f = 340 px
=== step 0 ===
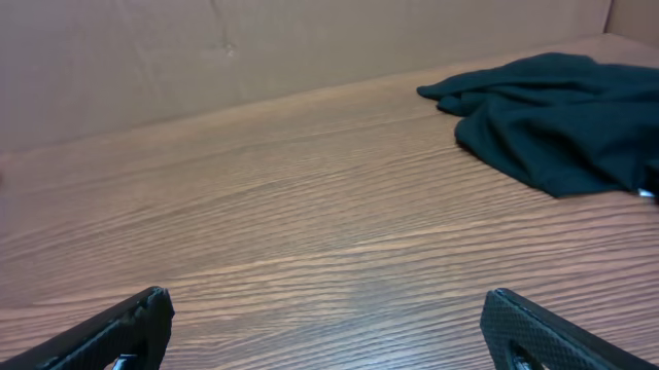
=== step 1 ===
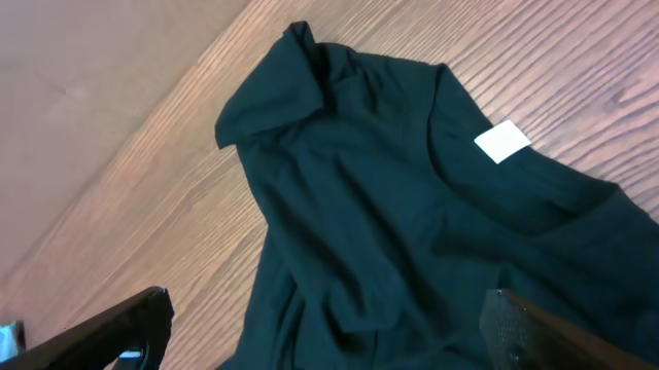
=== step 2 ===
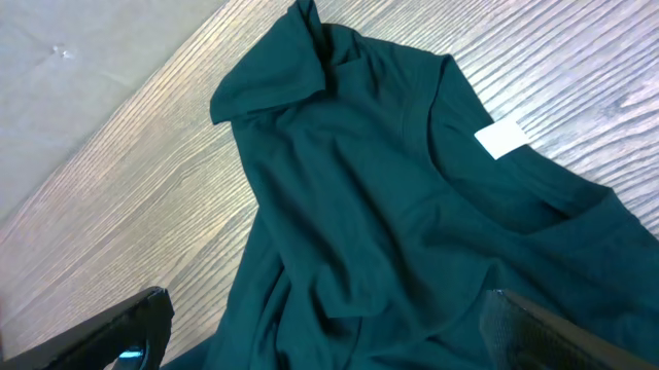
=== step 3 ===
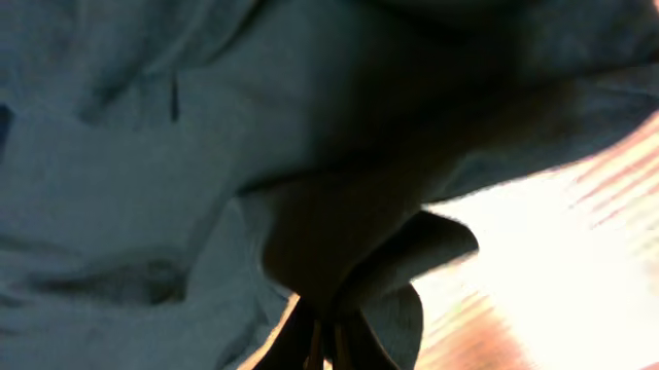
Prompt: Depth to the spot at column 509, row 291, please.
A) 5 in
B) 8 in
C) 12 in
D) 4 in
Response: B) 8 in

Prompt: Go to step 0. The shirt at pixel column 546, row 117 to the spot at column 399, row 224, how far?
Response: 7 in

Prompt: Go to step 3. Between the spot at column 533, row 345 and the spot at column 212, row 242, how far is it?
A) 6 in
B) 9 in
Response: B) 9 in

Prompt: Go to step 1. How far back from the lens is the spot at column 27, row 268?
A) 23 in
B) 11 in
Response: A) 23 in

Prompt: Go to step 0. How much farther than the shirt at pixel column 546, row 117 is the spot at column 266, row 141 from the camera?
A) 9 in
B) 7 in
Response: B) 7 in

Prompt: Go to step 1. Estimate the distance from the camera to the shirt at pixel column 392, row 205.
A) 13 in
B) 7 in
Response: A) 13 in

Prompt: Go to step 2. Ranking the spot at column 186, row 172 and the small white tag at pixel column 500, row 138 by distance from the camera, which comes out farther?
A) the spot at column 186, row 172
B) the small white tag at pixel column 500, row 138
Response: A) the spot at column 186, row 172

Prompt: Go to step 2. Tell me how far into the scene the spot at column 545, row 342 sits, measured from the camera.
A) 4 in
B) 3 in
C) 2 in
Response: B) 3 in

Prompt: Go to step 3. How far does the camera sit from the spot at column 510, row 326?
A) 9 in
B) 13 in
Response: A) 9 in

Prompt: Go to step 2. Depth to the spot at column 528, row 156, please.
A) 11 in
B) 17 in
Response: A) 11 in

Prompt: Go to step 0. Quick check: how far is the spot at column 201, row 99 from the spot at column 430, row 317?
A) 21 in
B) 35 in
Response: A) 21 in

